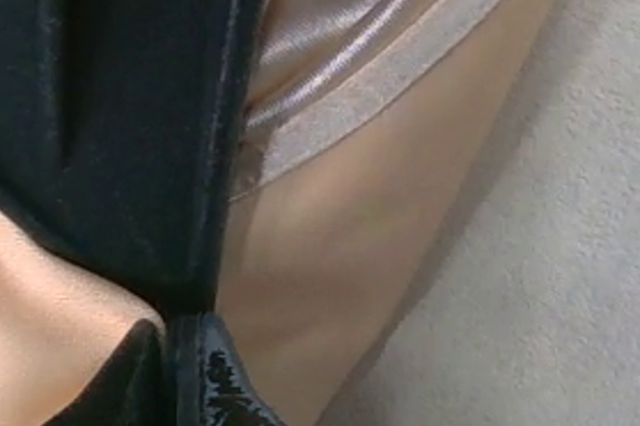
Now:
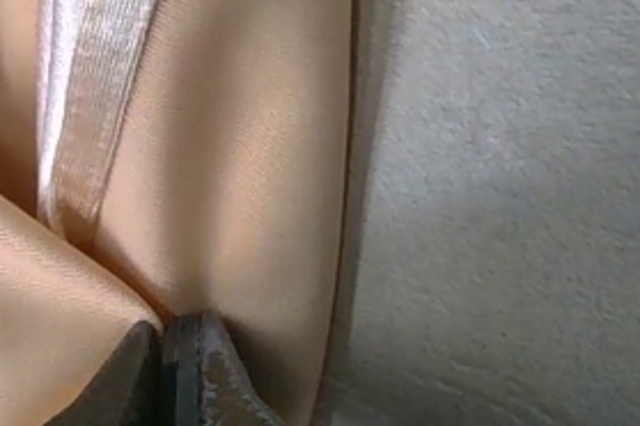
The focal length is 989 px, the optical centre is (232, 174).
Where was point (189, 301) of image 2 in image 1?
moved
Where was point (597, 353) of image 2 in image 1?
out of view
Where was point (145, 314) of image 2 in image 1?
moved
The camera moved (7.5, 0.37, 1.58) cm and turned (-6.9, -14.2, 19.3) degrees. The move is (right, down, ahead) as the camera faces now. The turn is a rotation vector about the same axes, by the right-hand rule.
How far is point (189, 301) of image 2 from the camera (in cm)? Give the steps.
In image 1: it moved, so can't triangulate
Estimated depth ~ 13.9 cm
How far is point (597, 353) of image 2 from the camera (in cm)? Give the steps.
In image 1: out of view, so can't triangulate
Estimated depth ~ 11.8 cm
